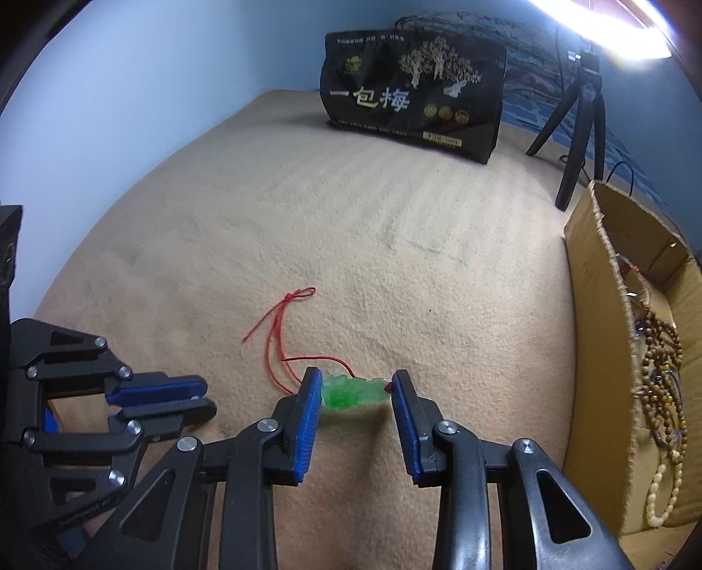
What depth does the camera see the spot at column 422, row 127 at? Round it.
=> approx. 26 cm
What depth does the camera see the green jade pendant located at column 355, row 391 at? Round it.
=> approx. 12 cm
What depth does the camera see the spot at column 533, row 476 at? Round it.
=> approx. 5 cm
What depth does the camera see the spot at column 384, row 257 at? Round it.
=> approx. 18 cm
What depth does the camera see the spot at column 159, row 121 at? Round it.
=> approx. 31 cm
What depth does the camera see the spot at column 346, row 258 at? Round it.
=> approx. 18 cm
